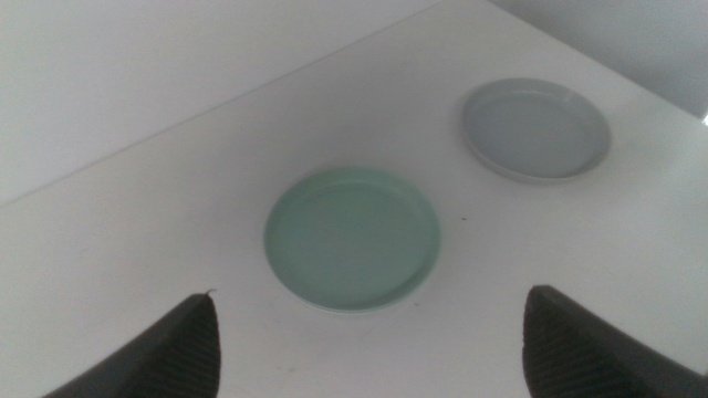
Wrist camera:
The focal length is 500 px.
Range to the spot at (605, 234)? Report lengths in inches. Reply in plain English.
Roughly 21.9 inches.

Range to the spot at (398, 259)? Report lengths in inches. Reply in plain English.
Roughly 21.1 inches.

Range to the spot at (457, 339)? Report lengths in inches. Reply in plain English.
Roughly 18.9 inches.

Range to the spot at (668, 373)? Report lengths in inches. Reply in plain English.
Roughly 3.1 inches.

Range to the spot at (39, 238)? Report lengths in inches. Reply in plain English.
Roughly 22.0 inches.

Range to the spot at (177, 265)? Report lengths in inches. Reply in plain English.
Roughly 21.2 inches.

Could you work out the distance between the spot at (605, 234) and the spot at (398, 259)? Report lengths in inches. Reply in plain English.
About 9.1 inches.

